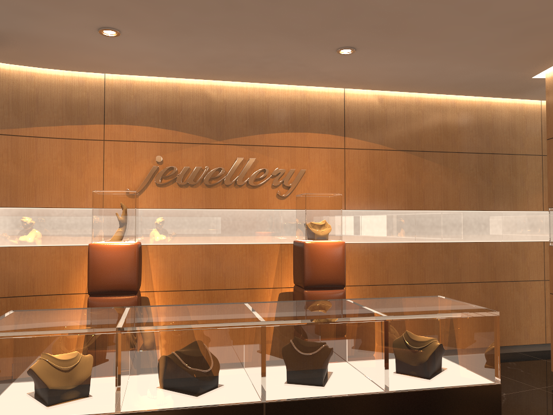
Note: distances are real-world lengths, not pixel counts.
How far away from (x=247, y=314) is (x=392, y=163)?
166 inches

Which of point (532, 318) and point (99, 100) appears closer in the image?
point (99, 100)

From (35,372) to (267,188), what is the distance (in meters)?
4.01

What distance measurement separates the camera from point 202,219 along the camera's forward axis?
19.1 feet

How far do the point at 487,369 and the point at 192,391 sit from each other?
1501 mm

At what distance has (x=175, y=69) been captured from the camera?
17.7ft

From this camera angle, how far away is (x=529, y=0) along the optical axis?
145 inches

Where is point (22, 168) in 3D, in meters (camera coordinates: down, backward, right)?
(-0.41, -5.34, -2.65)

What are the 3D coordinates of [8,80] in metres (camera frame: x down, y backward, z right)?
(-1.32, -5.30, -2.77)

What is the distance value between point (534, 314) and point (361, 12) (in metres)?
4.85

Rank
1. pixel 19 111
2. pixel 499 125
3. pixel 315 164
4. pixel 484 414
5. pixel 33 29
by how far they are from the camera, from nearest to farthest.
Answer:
pixel 484 414 → pixel 33 29 → pixel 19 111 → pixel 315 164 → pixel 499 125

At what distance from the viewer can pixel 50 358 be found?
7.20 feet

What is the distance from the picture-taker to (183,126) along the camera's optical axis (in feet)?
19.0

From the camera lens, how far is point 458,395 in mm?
2580

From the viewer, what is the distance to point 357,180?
6211 millimetres

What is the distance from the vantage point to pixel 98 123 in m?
5.60

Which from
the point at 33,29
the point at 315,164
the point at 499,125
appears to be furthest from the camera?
the point at 499,125

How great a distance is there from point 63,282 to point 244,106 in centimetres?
278

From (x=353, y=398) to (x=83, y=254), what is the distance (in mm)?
3944

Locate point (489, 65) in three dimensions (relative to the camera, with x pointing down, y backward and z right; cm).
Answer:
(-146, -520, 219)

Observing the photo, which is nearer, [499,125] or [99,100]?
[99,100]

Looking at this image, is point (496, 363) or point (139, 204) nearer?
point (496, 363)

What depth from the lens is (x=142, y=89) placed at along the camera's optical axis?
5717 mm
